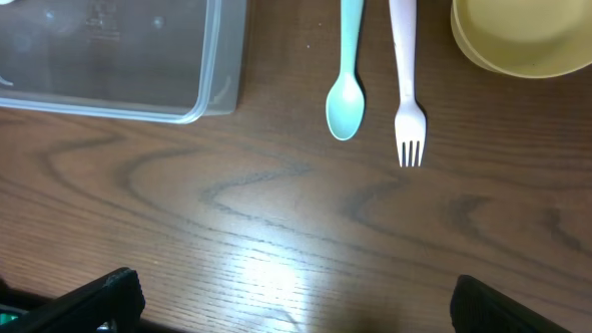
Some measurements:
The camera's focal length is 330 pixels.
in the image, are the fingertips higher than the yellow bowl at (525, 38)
No.
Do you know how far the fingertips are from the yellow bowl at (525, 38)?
The gap from the gripper tips to the yellow bowl is around 11.5 inches.
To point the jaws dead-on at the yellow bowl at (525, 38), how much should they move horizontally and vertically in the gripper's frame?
To center the yellow bowl at (525, 38) on the tool axis, the gripper moves 7.4 inches to the right and 2.6 inches up.
